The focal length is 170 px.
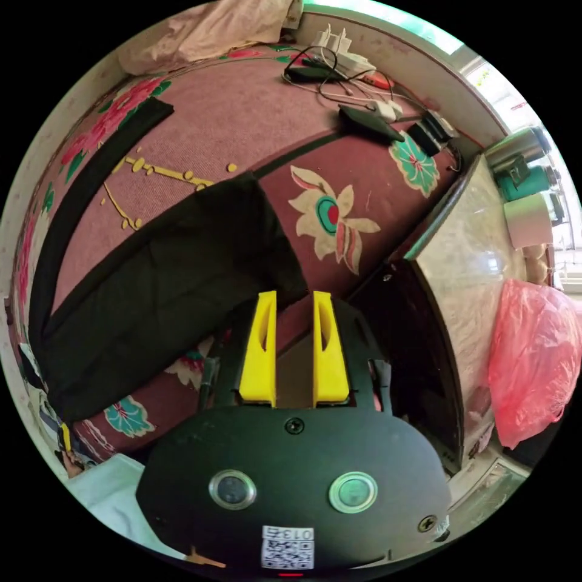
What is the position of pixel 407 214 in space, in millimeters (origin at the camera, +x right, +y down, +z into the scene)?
(213, -149, 255)

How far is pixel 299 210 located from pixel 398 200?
0.635 ft

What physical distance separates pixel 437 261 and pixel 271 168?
0.25 metres

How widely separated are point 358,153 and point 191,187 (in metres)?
0.29

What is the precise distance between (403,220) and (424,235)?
0.14 metres

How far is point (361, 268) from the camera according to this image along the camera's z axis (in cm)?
25.0

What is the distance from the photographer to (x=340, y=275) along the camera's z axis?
0.799 feet

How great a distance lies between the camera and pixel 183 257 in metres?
0.21

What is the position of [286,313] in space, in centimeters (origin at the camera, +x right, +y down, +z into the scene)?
(-1.0, 2.6, 23.8)

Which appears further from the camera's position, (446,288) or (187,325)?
(187,325)

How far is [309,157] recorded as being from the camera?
220mm

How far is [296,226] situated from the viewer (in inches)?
8.93

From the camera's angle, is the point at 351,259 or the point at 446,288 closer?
the point at 446,288

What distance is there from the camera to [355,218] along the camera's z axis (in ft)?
0.78

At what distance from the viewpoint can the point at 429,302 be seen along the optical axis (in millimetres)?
140

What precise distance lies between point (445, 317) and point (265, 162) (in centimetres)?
31.1

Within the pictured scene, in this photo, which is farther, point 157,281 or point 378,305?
point 378,305

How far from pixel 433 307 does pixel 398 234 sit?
16.9 cm

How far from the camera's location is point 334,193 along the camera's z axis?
23.0cm

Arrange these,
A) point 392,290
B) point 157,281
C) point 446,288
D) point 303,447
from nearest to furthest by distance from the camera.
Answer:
1. point 303,447
2. point 446,288
3. point 157,281
4. point 392,290

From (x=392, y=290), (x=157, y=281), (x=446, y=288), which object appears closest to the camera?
(x=446, y=288)

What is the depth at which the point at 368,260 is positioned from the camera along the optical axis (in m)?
0.25

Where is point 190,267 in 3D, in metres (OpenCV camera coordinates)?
(-0.142, -0.038, 0.208)
